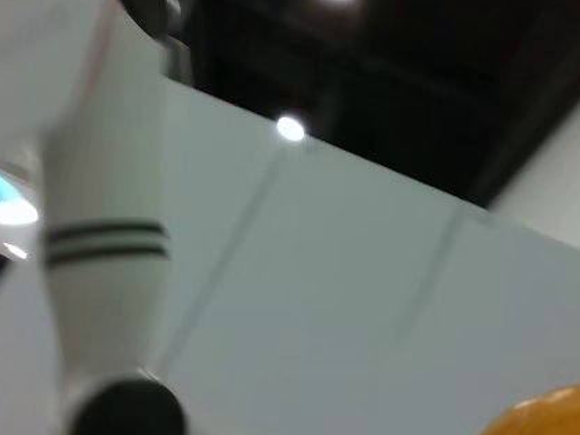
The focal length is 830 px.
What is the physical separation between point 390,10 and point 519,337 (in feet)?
11.037

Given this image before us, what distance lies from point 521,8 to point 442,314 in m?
2.946

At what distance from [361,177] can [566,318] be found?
44.8 centimetres

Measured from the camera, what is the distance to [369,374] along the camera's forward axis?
145.2cm

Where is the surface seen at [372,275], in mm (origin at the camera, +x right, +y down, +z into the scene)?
(150, 106, 1519)

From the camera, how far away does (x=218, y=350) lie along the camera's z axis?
1474 millimetres

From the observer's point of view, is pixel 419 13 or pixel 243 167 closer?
pixel 243 167

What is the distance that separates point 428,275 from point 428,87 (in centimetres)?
351.9

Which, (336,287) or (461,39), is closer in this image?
(336,287)

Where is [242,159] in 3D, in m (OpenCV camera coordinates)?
(-0.092, -0.112, 1.613)

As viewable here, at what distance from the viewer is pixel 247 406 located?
143.7cm

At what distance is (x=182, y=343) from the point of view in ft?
4.861

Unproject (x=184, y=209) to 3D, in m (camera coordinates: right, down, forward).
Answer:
(-0.199, -0.016, 1.573)

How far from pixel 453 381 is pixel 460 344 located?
0.220 ft

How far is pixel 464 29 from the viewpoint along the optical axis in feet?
14.359

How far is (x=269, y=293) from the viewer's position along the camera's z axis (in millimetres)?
1511

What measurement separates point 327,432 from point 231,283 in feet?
1.033

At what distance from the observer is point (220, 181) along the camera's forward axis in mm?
1595

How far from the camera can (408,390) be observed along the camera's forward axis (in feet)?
4.729

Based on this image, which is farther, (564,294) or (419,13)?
(419,13)

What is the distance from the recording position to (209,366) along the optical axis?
146.4 centimetres
